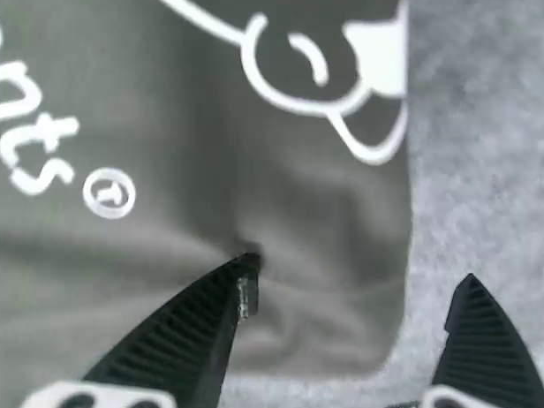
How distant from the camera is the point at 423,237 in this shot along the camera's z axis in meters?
0.151

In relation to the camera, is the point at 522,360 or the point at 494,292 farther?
the point at 494,292

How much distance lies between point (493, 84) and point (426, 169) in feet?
0.104

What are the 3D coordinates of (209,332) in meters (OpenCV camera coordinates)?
(-0.015, 0.031, 0.098)

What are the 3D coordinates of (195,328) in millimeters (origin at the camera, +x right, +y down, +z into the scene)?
(-19, 30, 98)

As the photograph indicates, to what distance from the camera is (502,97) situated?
119mm

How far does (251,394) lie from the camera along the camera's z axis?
205 millimetres

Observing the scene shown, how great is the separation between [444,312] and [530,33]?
0.122m

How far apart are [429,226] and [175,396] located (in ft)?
0.355

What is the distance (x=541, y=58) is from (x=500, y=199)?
2.01 inches

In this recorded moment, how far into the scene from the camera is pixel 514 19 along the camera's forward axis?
4.18 inches

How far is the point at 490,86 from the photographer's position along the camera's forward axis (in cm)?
11.7

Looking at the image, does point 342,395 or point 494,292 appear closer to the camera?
point 494,292

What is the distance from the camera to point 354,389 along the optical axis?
0.215 m

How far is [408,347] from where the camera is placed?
196 mm

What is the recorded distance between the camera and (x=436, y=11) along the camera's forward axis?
0.337ft

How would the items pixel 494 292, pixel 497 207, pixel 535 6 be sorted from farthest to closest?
pixel 494 292, pixel 497 207, pixel 535 6
